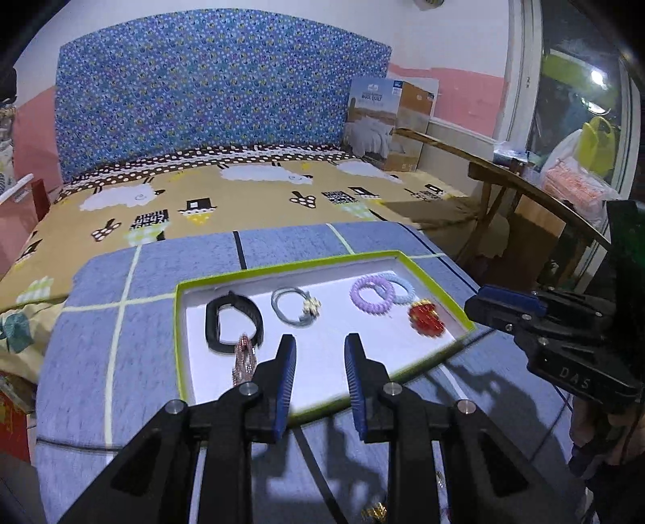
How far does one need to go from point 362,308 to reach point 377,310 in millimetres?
18

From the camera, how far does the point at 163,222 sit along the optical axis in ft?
1.613

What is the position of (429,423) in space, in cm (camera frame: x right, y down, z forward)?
(3.6, 4.8, 6.5)

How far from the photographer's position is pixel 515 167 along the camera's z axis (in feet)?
1.850

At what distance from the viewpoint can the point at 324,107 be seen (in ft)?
3.954

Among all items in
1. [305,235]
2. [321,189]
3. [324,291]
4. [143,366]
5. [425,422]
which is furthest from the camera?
[321,189]

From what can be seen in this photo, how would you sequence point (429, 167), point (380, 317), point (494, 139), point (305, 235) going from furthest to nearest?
point (429, 167), point (494, 139), point (305, 235), point (380, 317)

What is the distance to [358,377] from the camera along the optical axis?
8.9cm

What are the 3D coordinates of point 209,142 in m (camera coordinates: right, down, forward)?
(-0.564, -0.696, 1.053)

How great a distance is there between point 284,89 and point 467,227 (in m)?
1.126

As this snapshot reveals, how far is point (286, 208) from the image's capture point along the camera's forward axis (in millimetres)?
631

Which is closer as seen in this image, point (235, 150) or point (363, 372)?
point (363, 372)

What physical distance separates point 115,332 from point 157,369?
7.3 cm

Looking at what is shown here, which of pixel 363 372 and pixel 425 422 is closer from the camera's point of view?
pixel 425 422

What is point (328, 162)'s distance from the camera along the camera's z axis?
44.80 inches

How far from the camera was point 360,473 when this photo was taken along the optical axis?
0.135 m

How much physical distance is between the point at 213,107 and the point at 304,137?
1.837ft

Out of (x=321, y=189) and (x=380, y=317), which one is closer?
(x=380, y=317)

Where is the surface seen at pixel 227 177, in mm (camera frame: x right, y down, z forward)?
(-329, -357, 798)

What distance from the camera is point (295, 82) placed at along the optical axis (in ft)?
3.399

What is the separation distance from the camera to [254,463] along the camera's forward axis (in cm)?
13.3

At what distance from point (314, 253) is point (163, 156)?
1113 mm

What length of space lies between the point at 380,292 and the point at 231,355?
0.183 metres
